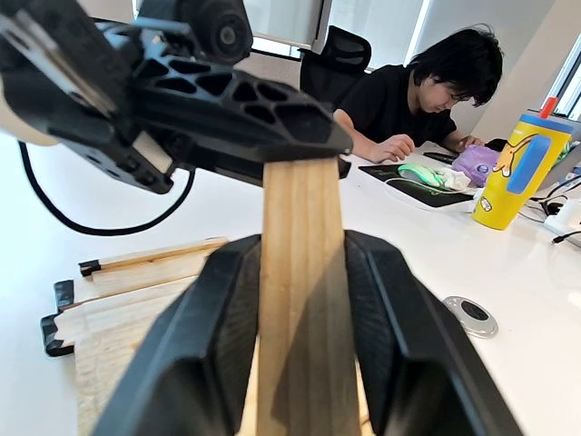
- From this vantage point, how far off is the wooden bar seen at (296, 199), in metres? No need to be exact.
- 0.10 m, roughly.
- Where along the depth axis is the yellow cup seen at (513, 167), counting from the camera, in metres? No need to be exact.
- It's 0.49 m away.
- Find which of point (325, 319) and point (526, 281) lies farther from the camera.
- It would be point (526, 281).
